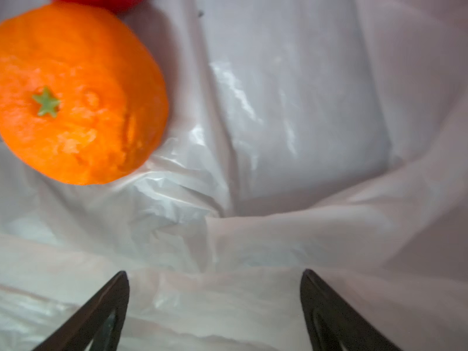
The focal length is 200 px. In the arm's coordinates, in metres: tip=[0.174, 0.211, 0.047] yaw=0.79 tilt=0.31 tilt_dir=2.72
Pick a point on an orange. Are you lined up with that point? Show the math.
Orange: pixel (72, 83)
Going straight down, the gripper lands at: (220, 241)
Error right in the image ≈ -0.054 m
Error up in the image ≈ 0.084 m
Image right, in the arm's axes = (cos(yaw), sin(yaw)) = (cos(0.79), sin(0.79)) = (0.704, 0.710)
Image up, in the arm's axes = (-sin(yaw), cos(yaw)) = (-0.710, 0.704)
Move = error right × image right + error up × image up = -0.054 × (0.704, 0.710) + 0.084 × (-0.710, 0.704) = (-0.098, 0.021) m
New position = tip + move = (0.174, 0.211) + (-0.098, 0.021) = (0.076, 0.232) m
Distance to move = √((-0.098)² + 0.021²) = 0.100 m
Lined up (within 0.02 m)? 0.100 ≥ 0.02, so no
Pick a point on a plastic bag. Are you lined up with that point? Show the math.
Plastic bag: pixel (319, 93)
Going straight down, the gripper lands at: (220, 241)
Error right in the image ≈ 0.056 m
Error up in the image ≈ 0.089 m
Image right, in the arm's axes = (cos(yaw), sin(yaw)) = (cos(0.79), sin(0.79)) = (0.704, 0.710)
Image up, in the arm's axes = (-sin(yaw), cos(yaw)) = (-0.710, 0.704)
Move = error right × image right + error up × image up = 0.056 × (0.704, 0.710) + 0.089 × (-0.710, 0.704) = (-0.024, 0.102) m
New position = tip + move = (0.174, 0.211) + (-0.024, 0.102) = (0.150, 0.313) m
Distance to move = √((-0.024)² + 0.102²) = 0.105 m
Lined up (within 0.02 m)? 0.105 ≥ 0.02, so no
